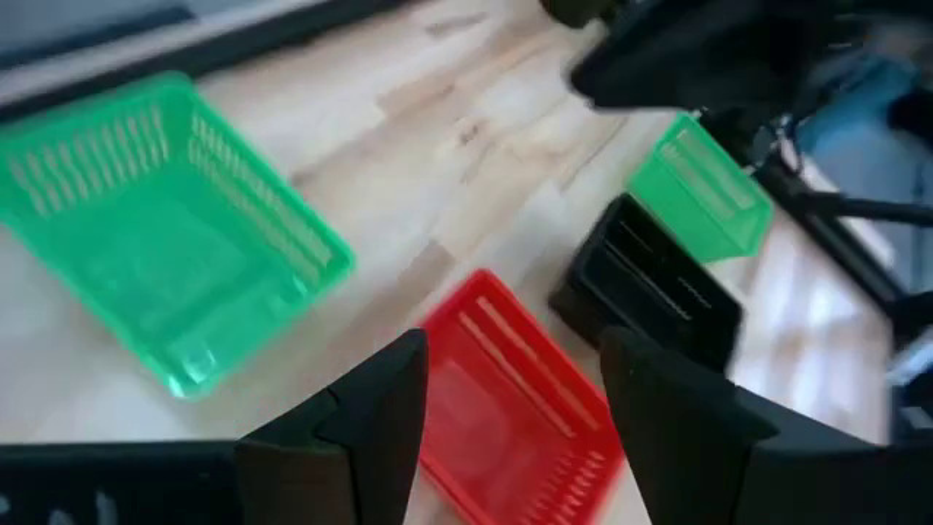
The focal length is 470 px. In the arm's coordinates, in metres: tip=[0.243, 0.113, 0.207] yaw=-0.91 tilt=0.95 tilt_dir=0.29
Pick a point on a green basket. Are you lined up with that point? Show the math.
Green basket: at (147, 204)
Where the gripper would land if lowered straight down: (321, 460)
Gap right in the picture: about -0.129 m
Gap up in the picture: about 0.138 m
Picture right, in the arm's axes = (cos(yaw), sin(yaw)) = (cos(-0.91), sin(-0.91)) = (0.614, -0.790)
Picture up, in the arm's axes = (-sin(yaw), cos(yaw)) = (0.790, 0.614)
Move = gap right * picture right + gap up * picture up = -0.129 * (0.614, -0.790) + 0.138 * (0.790, 0.614) = (0.030, 0.187) m
Target = tip + move = (0.243, 0.113) + (0.030, 0.187) = (0.273, 0.300) m
Length of the move = sqrt(0.030^2 + 0.187^2) = 0.189 m
Lined up (within 0.02 m)? 0.189 >= 0.02, so no
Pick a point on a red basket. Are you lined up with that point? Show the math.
Red basket: at (519, 442)
Where the gripper would land if lowered straight down: (321, 460)
Gap right in the picture: about 0.133 m
Gap up in the picture: about 0.020 m
Picture right, in the arm's axes = (cos(yaw), sin(yaw)) = (cos(-0.91), sin(-0.91)) = (0.614, -0.790)
Picture up, in the arm's axes = (-sin(yaw), cos(yaw)) = (0.790, 0.614)
Move = gap right * picture right + gap up * picture up = 0.133 * (0.614, -0.790) + 0.020 * (0.790, 0.614) = (0.097, -0.093) m
Target = tip + move = (0.243, 0.113) + (0.097, -0.093) = (0.340, 0.020) m
Length of the move = sqrt(0.097^2 + (-0.093)^2) = 0.134 m
Lined up (within 0.02 m)? 0.134 >= 0.02, so no
